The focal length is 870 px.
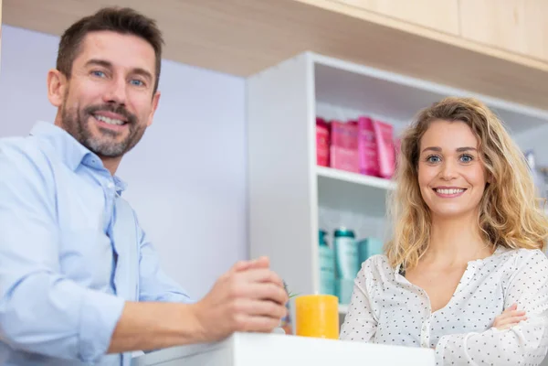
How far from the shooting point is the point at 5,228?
1.23 metres

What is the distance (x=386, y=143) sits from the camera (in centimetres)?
275

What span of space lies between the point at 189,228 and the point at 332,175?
0.45 meters

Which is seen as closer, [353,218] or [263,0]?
[263,0]

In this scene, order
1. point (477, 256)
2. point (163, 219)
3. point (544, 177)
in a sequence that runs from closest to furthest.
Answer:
point (477, 256), point (163, 219), point (544, 177)

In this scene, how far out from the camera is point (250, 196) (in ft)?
8.75

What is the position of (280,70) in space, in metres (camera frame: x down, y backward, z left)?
(-0.34, -2.63, -0.02)

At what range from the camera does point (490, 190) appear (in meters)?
2.04

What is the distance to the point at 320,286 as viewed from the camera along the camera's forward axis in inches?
96.7

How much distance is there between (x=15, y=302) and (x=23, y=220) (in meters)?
0.13

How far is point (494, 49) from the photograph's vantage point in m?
2.67

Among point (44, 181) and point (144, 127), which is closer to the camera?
point (44, 181)

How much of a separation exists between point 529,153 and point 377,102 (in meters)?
0.60

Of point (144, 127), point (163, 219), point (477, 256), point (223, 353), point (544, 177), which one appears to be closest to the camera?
point (223, 353)

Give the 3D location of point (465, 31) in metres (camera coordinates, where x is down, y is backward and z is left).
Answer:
(-0.45, -2.60, -0.57)

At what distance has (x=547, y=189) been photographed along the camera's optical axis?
3.02m

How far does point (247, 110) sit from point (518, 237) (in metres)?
1.06

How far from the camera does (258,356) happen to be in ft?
3.86

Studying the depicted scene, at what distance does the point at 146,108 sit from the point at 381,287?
2.32ft

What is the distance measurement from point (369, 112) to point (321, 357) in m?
1.81

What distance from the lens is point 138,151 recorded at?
2.50 meters

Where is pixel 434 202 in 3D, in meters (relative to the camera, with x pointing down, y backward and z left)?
(0.05, -1.99, -0.37)

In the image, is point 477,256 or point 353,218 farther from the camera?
point 353,218
